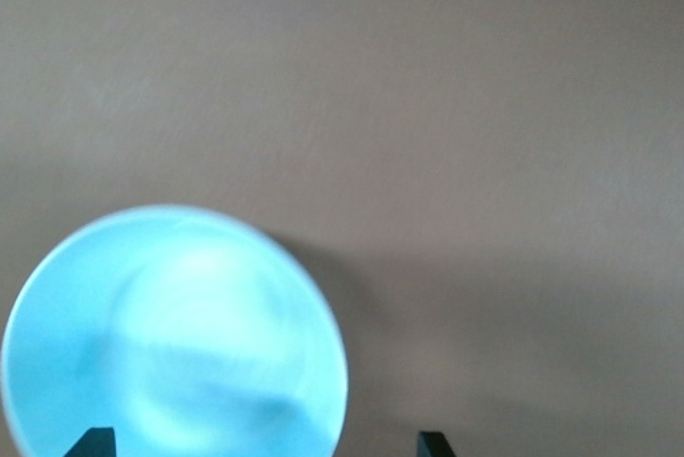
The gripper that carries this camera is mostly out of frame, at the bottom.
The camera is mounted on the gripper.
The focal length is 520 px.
[request] Determine the axial distance between the fingertips and the blue bowl near column 167, row 327.
[a] 9.4 cm [b] 5.0 cm [c] 2.7 cm [d] 17.6 cm
[reply] [b]
[request] Determine the lateral and vertical displacement of the end effector required to align it with the blue bowl near column 167, row 327 in the tool frame.
[a] right 4.5 cm / up 2.5 cm [b] right 4.5 cm / down 2.5 cm [c] left 4.5 cm / down 2.5 cm [d] left 4.5 cm / up 2.5 cm
[reply] [d]
